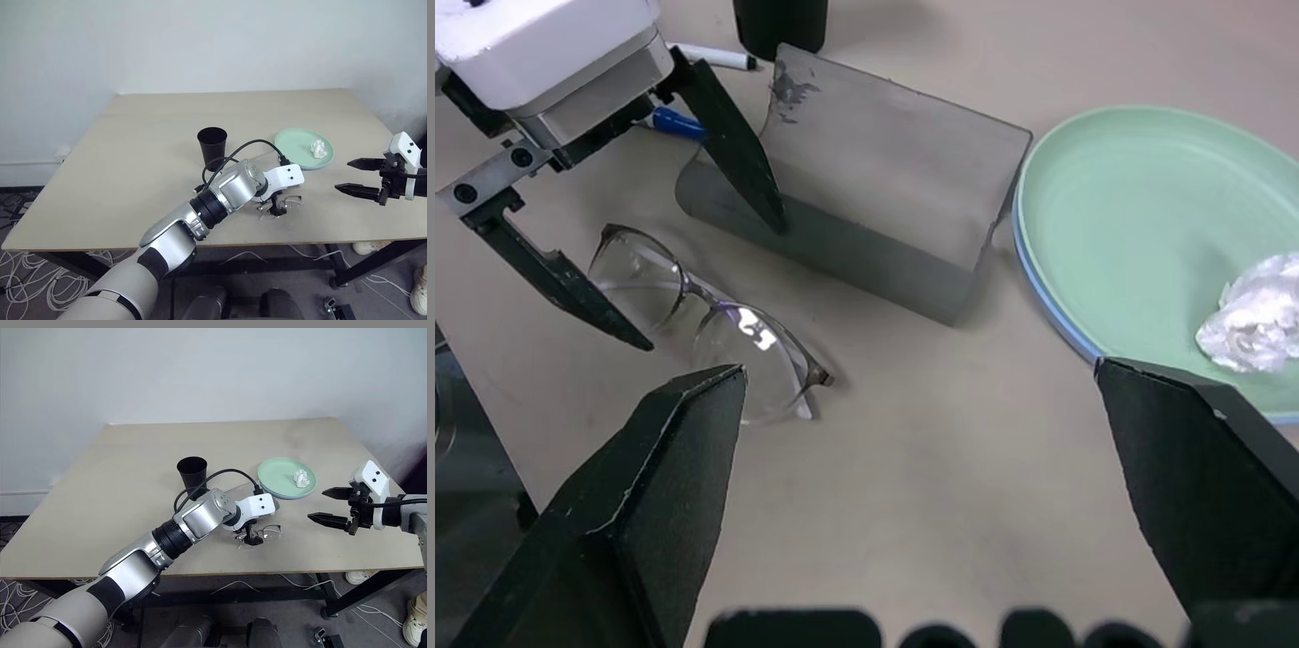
Q: Which sits further from the lens, the green plate at (1137,232) or point (1271,345)? Reply in plain English.
A: The farther one is the green plate at (1137,232).
Q: Need to know if point (865,267) is further from the camera than point (620,93).
A: yes
Q: Point (835,449) — depth? Reply in plain English.
A: About 21.4 cm from the camera.
Q: Find the real distance, not the image one, between the tissue at (1252,324) and the green plate at (1137,232). Reply in plain English.
A: They're about 7.8 cm apart.
Q: What depth does the camera see the case at (881,198) at? Reply in plain English.
A: The case at (881,198) sits about 25.3 cm away.
Q: How far is the tissue at (1252,324) from me, looking through this camera? Reply in plain English.
A: It's about 21.5 cm away.
Q: What is the depth value of point (857,546)? Reply in plain English.
A: Around 19.8 cm.
Q: For this image, determine the depth of point (484,375). Reply in plain English.
A: Roughly 21.5 cm.
